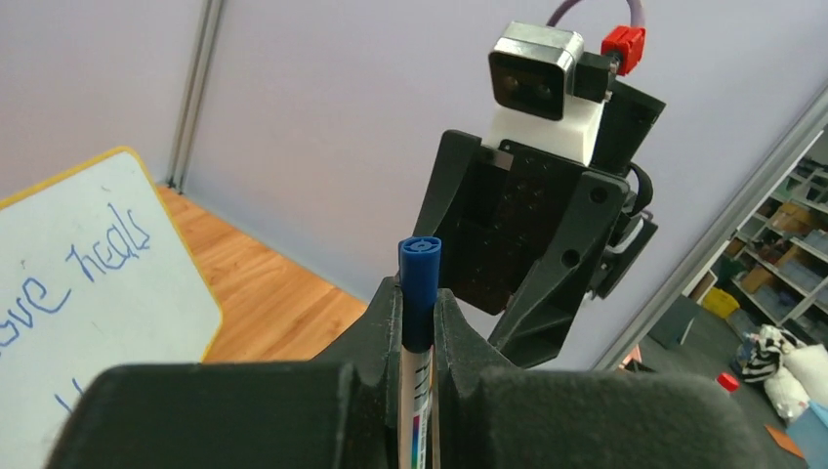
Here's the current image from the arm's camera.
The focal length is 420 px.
Query: Ranking the whiteboard at column 107, row 302 and the blue marker cap by distance from the camera, which comes out farther? Tell me briefly.
Result: The whiteboard sits farther back.
Query: The length of the blue marker cap is what? Tell me briefly.
Result: About 3.5 centimetres.
Query: How far from the whiteboard at column 107, row 302 is the blue marker cap at column 421, row 249? Tell me briefly.
Result: Close to 44.5 centimetres.
